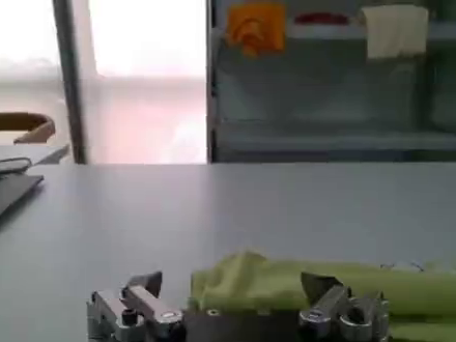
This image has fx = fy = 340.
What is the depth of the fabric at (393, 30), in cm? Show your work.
Actual size ≈ 19.5 cm
Endpoints: (367, 33), (427, 28)
Apparent size = √((427 − 367)² + (33 − 28)²) = 60 px
Distance = focal length × actual size / apparent size = 340 × 19.5 / 60 = 110.5 cm
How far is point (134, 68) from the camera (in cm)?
166.2
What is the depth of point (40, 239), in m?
0.367
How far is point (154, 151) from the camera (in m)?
1.796
